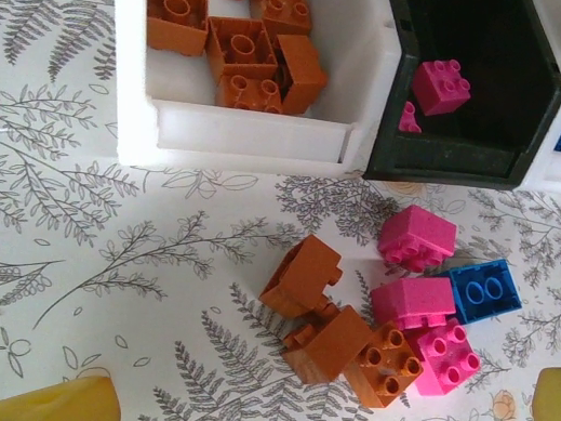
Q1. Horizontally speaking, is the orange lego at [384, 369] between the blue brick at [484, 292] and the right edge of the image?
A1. no

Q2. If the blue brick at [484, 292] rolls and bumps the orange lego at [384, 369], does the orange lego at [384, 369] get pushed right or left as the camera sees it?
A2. left

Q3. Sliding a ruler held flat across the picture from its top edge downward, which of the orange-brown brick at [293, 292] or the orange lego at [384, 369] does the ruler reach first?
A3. the orange-brown brick

